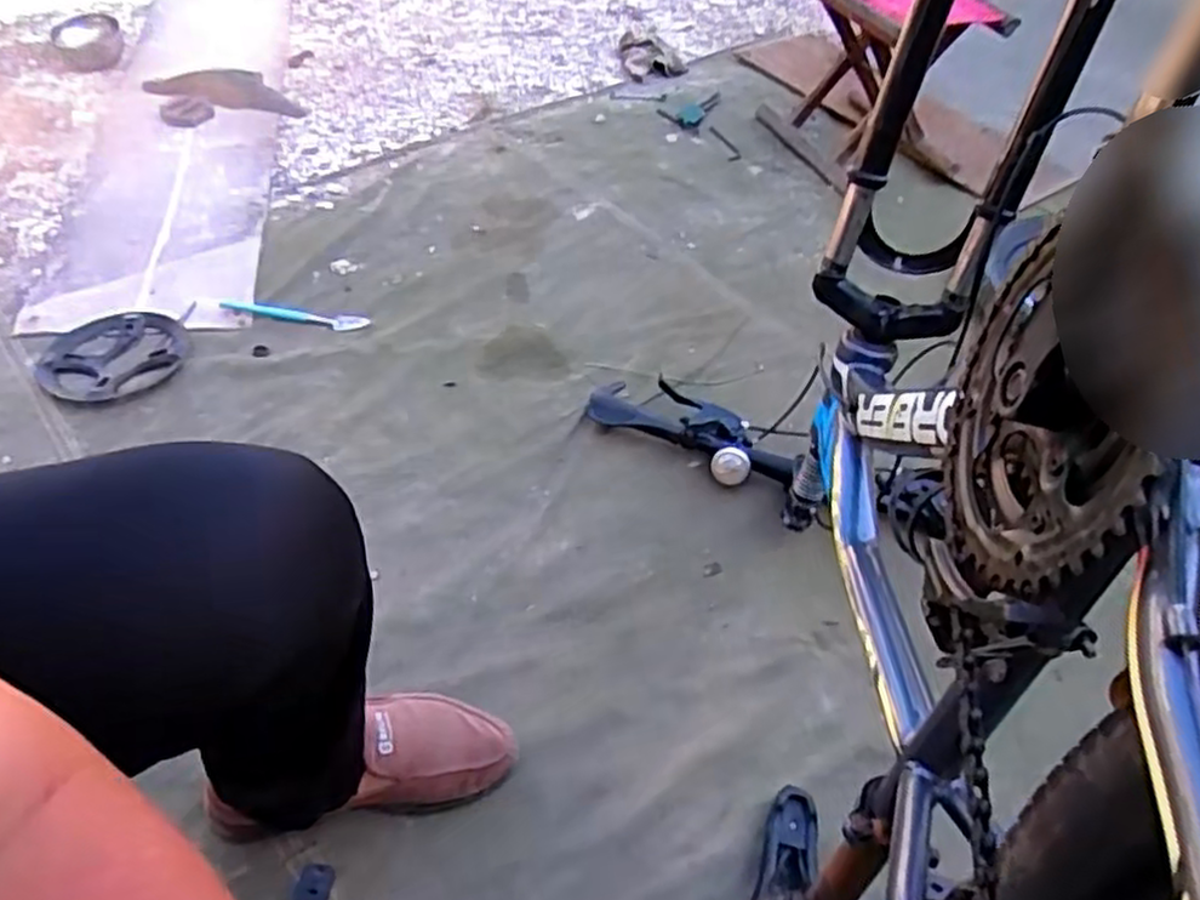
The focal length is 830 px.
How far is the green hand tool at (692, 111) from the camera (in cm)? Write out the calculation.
Edges: (656, 110), (717, 104)
Physical span across the line of sight ≈ 12.0 cm
Span in the image = √((717 - 656)² + (110 - 104)²) = 61 px
Depth = focal length · physical span / span in the image = 830 · 12.0 / 61 = 163.3 cm
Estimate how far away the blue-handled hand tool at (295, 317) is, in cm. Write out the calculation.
Edges: (218, 305), (371, 325)
Physical span across the line of sight ≈ 21.9 cm
Span in the image = √((371 - 218)² + (325 - 305)²) = 154 px
Depth = focal length · physical span / span in the image = 830 · 21.9 / 154 = 118.0 cm
